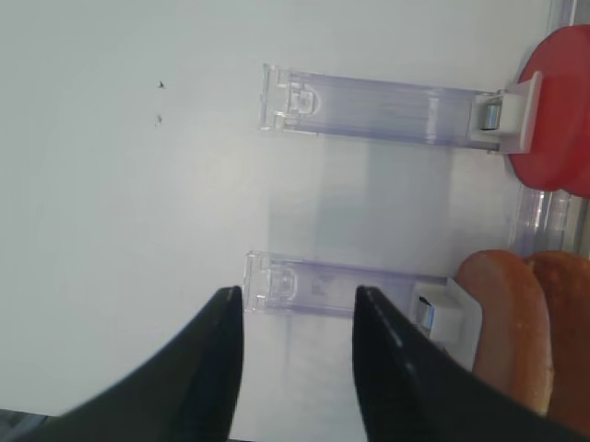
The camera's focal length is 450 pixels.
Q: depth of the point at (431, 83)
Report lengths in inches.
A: The depth is 10.9 inches.
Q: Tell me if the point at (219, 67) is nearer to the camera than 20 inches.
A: Yes.
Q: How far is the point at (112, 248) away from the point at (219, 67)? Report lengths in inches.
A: It's about 5.3 inches.
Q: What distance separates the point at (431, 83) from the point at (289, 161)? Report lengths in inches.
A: Roughly 3.9 inches.
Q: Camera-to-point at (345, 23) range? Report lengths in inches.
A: The depth is 10.8 inches.
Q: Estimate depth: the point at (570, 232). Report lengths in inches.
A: 11.1 inches.
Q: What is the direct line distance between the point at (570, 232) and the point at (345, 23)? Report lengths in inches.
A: About 7.4 inches apart.
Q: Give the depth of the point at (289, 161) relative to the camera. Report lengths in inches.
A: Close to 11.1 inches.
